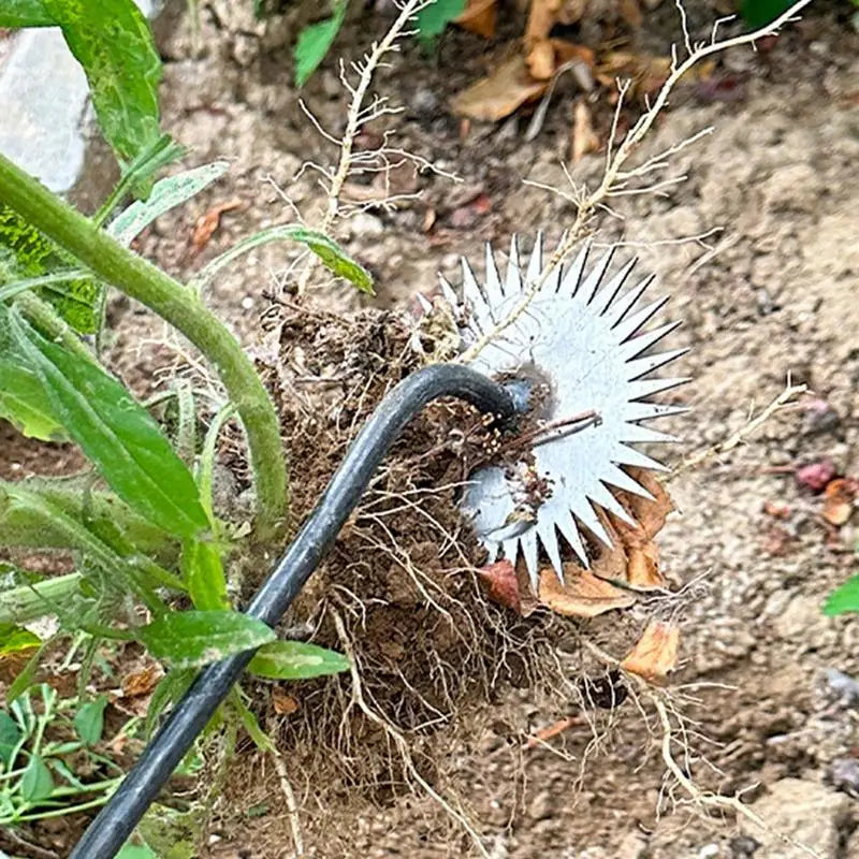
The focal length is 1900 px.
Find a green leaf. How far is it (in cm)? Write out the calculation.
Location: (114, 435)
Endpoints: (11, 315), (198, 532)
Apparent span = sqrt((198 - 11)^2 + (532 - 315)^2) = 286 px
Real span: about 5.3 cm
Depth = focal length * real span / apparent span = 1900 * 5.3 / 286 = 35.2 cm
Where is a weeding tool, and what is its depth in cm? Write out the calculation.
Location: (572, 399)
Endpoints: (559, 577), (585, 248)
Apparent span = sqrt((585 - 559)^2 + (577 - 248)^2) = 330 px
Real span: about 7.7 cm
Depth = focal length * real span / apparent span = 1900 * 7.7 / 330 = 44.3 cm
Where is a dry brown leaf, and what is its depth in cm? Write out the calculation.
Location: (636, 538)
Endpoints: (626, 583), (651, 472)
Apparent span = sqrt((651 - 626)^2 + (583 - 472)^2) = 114 px
Real span: about 2.6 cm
Depth = focal length * real span / apparent span = 1900 * 2.6 / 114 = 43.3 cm
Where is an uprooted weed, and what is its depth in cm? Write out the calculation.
Location: (396, 569)
Endpoints: (349, 316), (435, 784)
Apparent span = sqrt((435 - 349)^2 + (784 - 316)^2) = 476 px
Real span: about 11.1 cm
Depth = focal length * real span / apparent span = 1900 * 11.1 / 476 = 44.3 cm
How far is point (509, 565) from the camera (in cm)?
43.7
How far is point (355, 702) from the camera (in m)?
0.433
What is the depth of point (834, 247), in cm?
56.9
